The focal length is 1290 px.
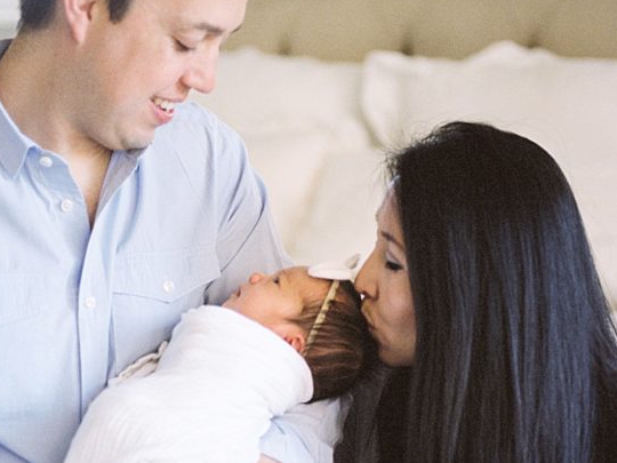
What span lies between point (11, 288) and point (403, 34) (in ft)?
5.67

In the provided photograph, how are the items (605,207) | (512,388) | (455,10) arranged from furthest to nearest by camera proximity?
(455,10) → (605,207) → (512,388)

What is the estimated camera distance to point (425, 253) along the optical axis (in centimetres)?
113

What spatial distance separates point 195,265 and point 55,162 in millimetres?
189

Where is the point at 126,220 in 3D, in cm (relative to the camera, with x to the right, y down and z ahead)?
(-18, -1, 129)

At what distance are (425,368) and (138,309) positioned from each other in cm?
31

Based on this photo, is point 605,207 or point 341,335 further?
point 605,207

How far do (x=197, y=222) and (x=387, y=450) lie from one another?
1.02 feet

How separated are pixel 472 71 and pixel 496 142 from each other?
1347 millimetres

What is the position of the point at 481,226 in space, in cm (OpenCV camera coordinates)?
(15, 0, 112)

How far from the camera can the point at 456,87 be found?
2.44 meters

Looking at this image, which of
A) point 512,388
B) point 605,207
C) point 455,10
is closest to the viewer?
point 512,388

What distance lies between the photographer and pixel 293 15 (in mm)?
2889

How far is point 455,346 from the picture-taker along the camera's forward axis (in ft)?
3.66

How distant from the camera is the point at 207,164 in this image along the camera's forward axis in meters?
1.39

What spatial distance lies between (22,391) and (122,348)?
11cm

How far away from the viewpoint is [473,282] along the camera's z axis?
3.66 ft

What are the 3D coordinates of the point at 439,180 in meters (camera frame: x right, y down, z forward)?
(0.11, -0.04, 1.14)

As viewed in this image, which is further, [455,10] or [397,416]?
[455,10]

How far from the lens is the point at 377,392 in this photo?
1.31 m

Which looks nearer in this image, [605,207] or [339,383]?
[339,383]

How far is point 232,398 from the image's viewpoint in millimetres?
1116

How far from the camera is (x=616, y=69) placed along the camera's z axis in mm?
2337
